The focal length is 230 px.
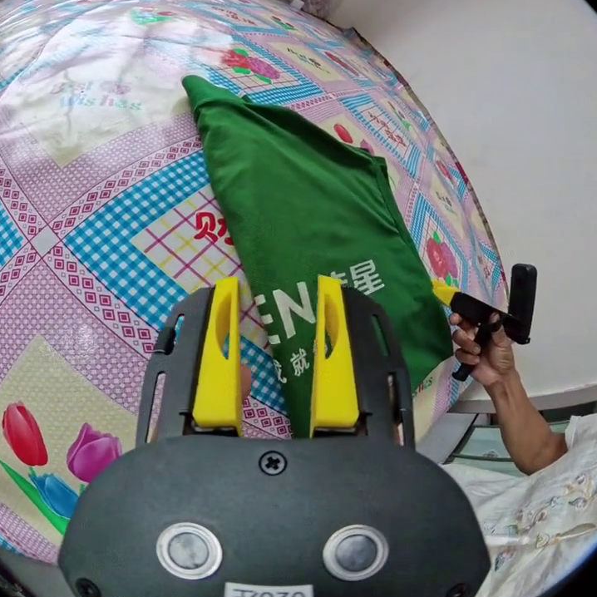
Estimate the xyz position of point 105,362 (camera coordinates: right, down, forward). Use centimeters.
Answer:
(-14.0, 4.9, 13.2)

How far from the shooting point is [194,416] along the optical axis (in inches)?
2.45

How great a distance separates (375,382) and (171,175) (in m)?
0.228

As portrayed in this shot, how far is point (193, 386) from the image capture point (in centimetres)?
6.9

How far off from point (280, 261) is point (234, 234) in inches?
1.95

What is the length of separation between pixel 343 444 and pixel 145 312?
0.165 m

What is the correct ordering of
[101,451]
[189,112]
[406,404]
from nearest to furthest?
[406,404]
[101,451]
[189,112]

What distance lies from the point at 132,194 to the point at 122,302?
0.312ft

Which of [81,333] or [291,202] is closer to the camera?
[81,333]

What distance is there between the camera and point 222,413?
64 mm

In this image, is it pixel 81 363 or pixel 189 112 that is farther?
pixel 189 112

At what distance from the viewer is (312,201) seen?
249mm

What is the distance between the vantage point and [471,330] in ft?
0.961

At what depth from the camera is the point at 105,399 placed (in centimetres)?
12.8

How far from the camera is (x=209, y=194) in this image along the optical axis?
0.650 ft

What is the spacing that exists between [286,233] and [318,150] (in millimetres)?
160

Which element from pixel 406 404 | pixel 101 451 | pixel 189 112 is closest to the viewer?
pixel 406 404

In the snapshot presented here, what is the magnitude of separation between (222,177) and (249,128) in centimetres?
8.7

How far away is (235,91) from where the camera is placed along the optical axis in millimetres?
253

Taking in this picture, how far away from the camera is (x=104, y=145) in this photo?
144mm

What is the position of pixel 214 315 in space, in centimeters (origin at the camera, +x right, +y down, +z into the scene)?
(-3.5, 0.7, 9.4)

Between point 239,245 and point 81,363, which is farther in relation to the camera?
point 239,245

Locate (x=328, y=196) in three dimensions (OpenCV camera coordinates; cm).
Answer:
(3.7, -12.1, 26.5)
